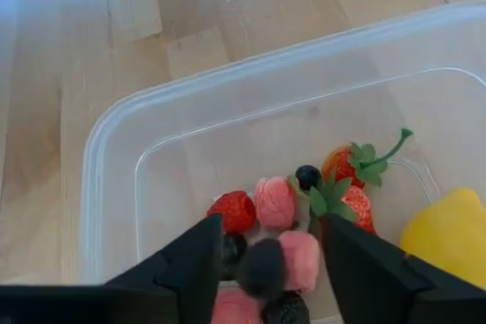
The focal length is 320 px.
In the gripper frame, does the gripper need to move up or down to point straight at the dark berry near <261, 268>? It's down.
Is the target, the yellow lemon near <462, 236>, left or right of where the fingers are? The yellow lemon near <462, 236>? right.
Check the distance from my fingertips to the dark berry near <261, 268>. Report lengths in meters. 0.043 meters, roughly.
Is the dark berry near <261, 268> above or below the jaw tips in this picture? In the picture, the dark berry near <261, 268> is below the jaw tips.
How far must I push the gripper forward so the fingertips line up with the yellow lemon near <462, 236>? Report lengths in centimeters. Around 2.0 centimeters to go.
